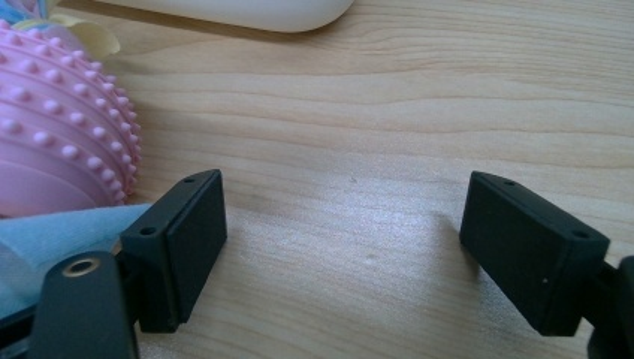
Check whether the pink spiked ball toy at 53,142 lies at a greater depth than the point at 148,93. No
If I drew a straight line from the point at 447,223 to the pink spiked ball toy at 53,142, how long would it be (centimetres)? 10.7
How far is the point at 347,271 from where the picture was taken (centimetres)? 9.7
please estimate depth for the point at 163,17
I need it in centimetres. 15.1
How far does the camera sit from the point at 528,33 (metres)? 0.146
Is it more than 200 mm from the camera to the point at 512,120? No
